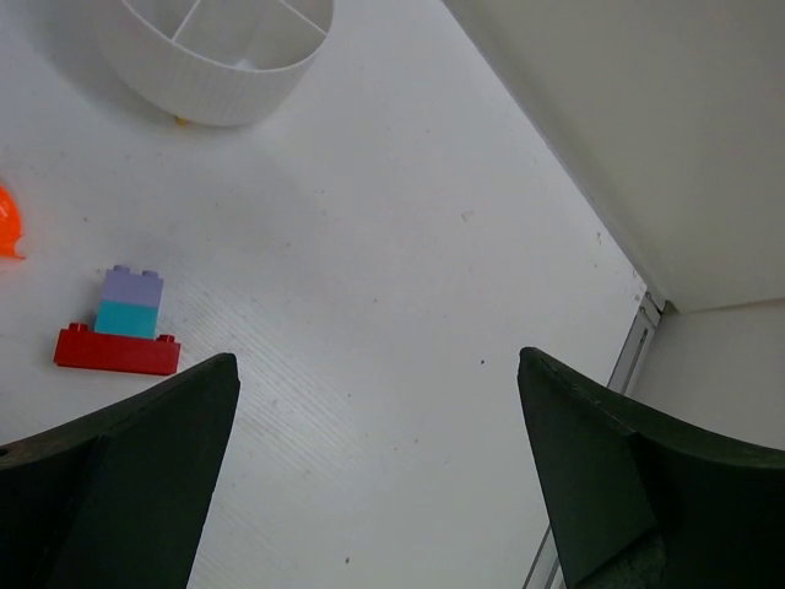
Prompt: Suppose the teal block @ x=118, y=318 gets bumped leftward in the photo. Does that move it toward the centre?
Response: No.

Prompt: Quick one, camera's view: which side of the purple brick @ x=126, y=287 is closer to the gripper, right or left?
Response: Right.

